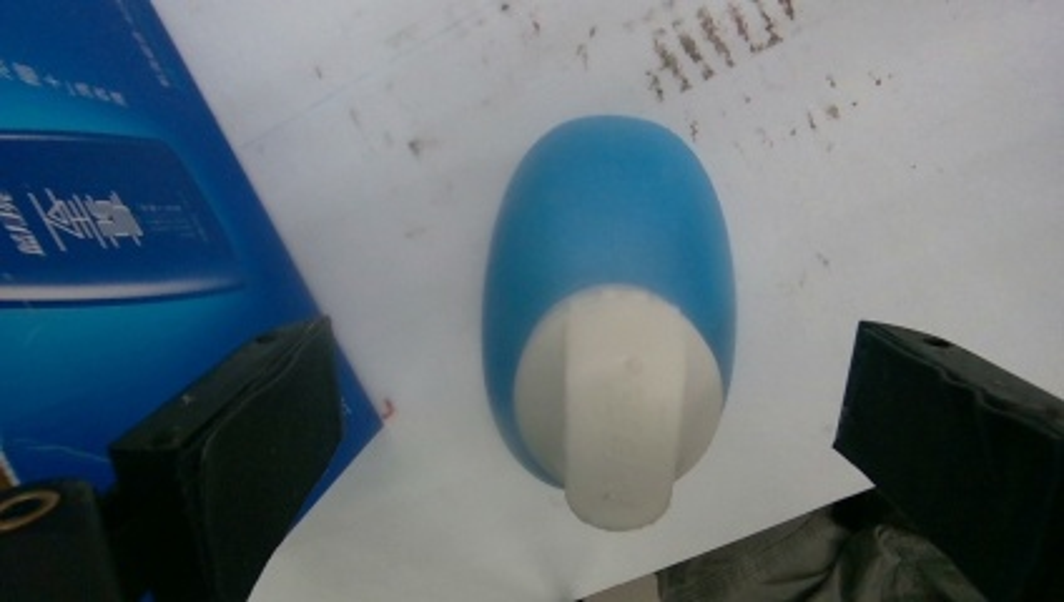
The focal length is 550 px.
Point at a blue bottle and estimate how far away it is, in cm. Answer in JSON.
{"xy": [611, 282], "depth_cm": 9.0}
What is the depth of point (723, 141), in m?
0.255
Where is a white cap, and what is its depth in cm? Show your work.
Position in the image: (618, 390)
Edges: (553, 312), (676, 476)
Apparent size = √((676 − 553)² + (476 − 312)²) = 205 px
Real size ≈ 3.1 cm
Depth = focal length × real size ÷ apparent size = 550 × 3.1 ÷ 205 = 8.3 cm
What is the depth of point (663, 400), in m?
0.077
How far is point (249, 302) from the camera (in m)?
0.230
